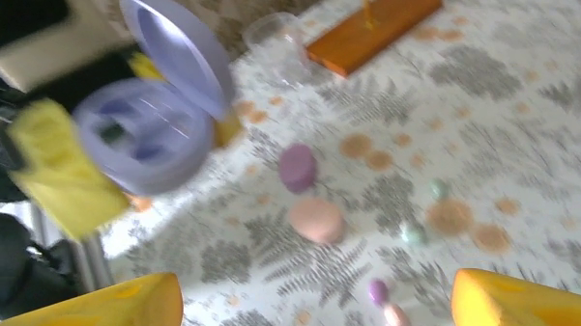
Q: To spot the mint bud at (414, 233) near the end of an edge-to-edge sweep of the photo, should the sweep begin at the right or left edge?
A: left
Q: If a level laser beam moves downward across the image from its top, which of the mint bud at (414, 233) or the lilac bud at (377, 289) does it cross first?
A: the mint bud
